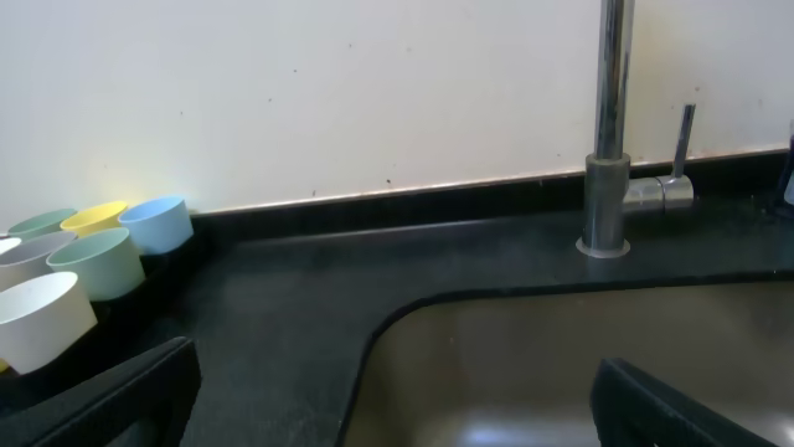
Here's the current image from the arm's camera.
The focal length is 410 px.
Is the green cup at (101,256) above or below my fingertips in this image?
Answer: The green cup at (101,256) appears above the fingertips in the image.
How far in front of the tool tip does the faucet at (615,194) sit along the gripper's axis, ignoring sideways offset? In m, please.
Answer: About 0.263 metres.
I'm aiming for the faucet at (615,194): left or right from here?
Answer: I'm going with right.
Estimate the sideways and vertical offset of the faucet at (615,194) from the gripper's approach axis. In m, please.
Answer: The alignment correction needed for the faucet at (615,194) in the gripper's frame is 0.190 metres to the right and 0.067 metres down.
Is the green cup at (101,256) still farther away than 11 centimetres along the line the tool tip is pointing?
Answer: yes
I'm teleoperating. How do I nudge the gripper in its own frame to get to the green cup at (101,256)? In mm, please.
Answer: Move 296 millimetres to the left, 138 millimetres down and 262 millimetres forward.
